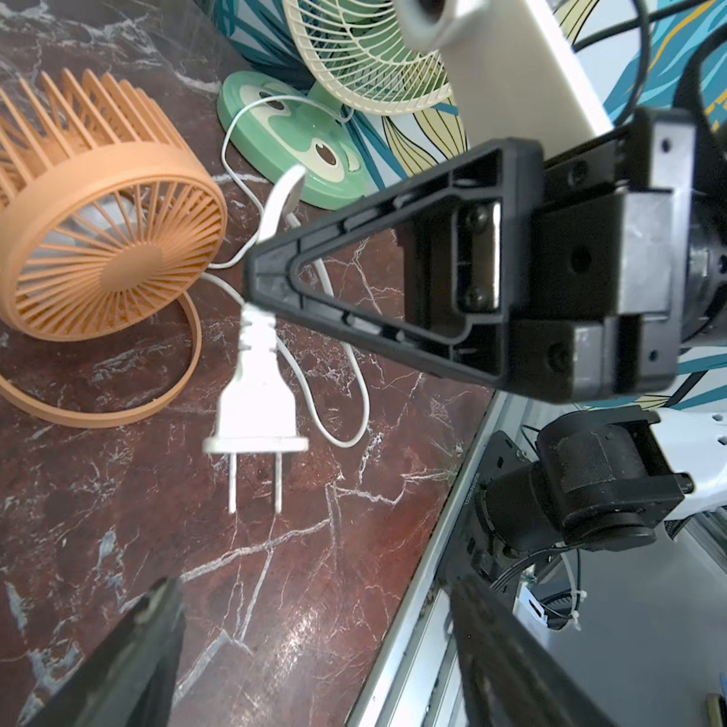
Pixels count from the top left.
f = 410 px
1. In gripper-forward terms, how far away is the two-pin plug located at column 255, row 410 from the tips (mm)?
Around 33 millimeters
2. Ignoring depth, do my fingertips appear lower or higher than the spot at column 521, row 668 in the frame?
Higher
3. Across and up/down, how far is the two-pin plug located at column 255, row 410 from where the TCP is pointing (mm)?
17 millimeters left; 26 millimeters up
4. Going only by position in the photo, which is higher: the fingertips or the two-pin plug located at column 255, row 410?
The two-pin plug located at column 255, row 410
